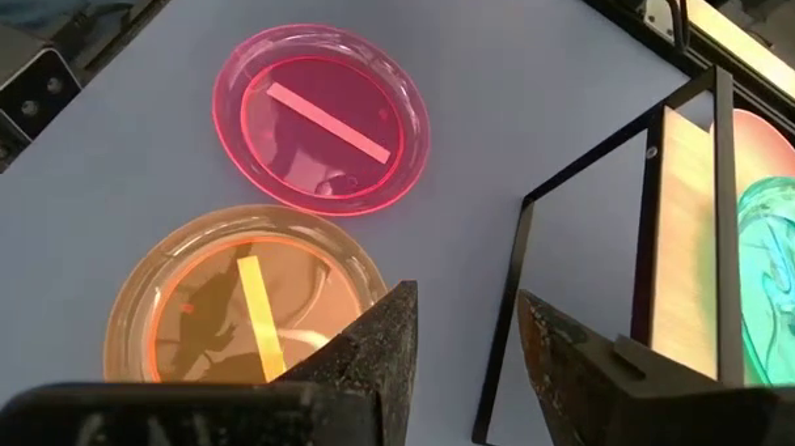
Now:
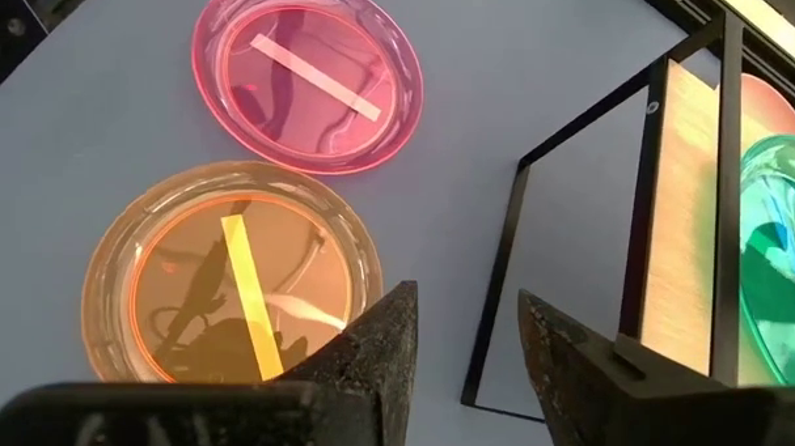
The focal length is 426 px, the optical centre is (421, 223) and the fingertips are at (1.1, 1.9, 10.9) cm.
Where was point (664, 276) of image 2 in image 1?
[670, 317]
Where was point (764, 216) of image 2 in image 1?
[764, 254]
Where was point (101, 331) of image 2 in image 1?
[121, 372]
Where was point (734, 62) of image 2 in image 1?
[726, 112]
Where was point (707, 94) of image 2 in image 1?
[703, 139]
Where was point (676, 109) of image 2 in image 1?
[674, 154]
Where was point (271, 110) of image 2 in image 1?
[287, 156]
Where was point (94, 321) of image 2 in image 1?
[116, 363]
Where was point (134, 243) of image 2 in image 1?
[154, 288]
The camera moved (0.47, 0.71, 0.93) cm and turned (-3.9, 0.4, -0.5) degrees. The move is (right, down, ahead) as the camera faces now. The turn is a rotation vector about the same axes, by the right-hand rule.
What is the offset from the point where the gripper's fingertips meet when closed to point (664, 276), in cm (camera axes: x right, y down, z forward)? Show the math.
Match in image 1: (670, 317)
Lens distortion: small
With the camera's turn undone = (670, 317) rotated by (3.9, -0.4, 0.5) degrees = (662, 289)
Shift in y = 289 - 276 = 13 px
Pixels from centre = 289 - 223 = 66 px
Depth = (focal length × move down - pixels from centre × move ahead) / shift = (426 × 0.71 - 66 × 0.93) / 13 = (302.46 - 61.38) / 13 = 241.08 / 13 = 18.5 cm
Right of the camera = (x - centre x) × depth / focal length = (664 - 421) × 18.5 / 426 = 10.6 cm
Down from the camera = (y - centre y) × depth / focal length = (276 - 223) × 18.5 / 426 = 2.3 cm
From the fingertips = (right, down, depth) - fingertips = (10.6, 2.3, 18.5) - (1.1, 1.9, 10.9) = (9.5, 0.4, 7.6) cm
Between the fingers? no
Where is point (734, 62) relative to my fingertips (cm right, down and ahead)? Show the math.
Match in image 1: (726, 112)
Lens distortion: small
With the camera's turn undone = (726, 112) rotated by (3.9, -0.4, 0.5) degrees = (729, 84)
Shift in y = 84 - 62 = 22 px
Pixels from centre = 84 - 223 = -139 px
Depth = (focal length × move down - pixels from centre × move ahead) / shift = (426 × 0.71 - (-139) × 0.93) / 22 = (302.46 - (-129.27)) / 22 = 431.73 / 22 = 19.6 cm
Right of the camera ≈ 14.6 cm
Down from the camera ≈ -7.6 cm
From the fingertips = (right, down, depth) - fingertips = (14.6, -7.6, 19.6) - (1.1, 1.9, 10.9) = (13.5, -9.5, 8.7) cm
Between the fingers? no
